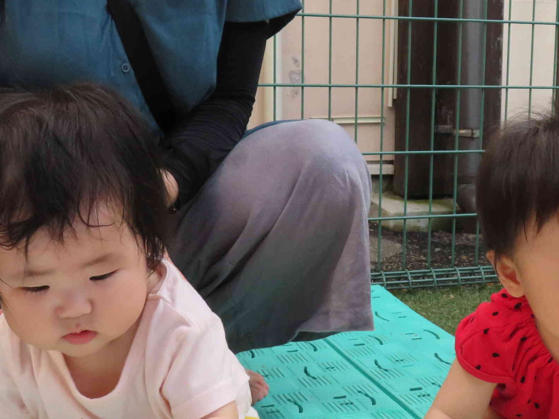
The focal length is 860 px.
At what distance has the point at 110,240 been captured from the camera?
70 centimetres

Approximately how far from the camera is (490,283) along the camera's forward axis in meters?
1.86

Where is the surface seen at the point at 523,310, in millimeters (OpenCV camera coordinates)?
(251, 104, 875)

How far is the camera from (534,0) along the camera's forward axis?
1788 millimetres

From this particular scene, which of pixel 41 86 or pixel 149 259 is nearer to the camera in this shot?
pixel 149 259

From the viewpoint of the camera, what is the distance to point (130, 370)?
2.53ft

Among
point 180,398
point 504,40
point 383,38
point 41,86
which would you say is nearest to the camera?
point 180,398

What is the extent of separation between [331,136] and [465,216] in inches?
34.8

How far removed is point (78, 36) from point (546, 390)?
65cm

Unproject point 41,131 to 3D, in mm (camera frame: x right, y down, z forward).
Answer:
(-188, -62, 696)

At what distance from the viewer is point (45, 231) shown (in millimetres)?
683

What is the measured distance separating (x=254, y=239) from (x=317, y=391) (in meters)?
0.29

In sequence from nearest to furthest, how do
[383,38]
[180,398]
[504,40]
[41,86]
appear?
[180,398] < [41,86] < [383,38] < [504,40]

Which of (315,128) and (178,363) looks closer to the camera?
(178,363)

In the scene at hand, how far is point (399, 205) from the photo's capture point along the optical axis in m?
2.50

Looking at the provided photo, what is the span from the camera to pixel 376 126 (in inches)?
106

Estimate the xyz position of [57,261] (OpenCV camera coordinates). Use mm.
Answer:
(-174, 41, 692)

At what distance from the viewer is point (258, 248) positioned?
1.06m

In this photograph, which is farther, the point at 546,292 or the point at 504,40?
the point at 504,40

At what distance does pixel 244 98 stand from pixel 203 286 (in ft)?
0.85

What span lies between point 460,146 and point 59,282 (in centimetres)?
191

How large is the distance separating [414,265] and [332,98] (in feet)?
2.54

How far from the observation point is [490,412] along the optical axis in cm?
97
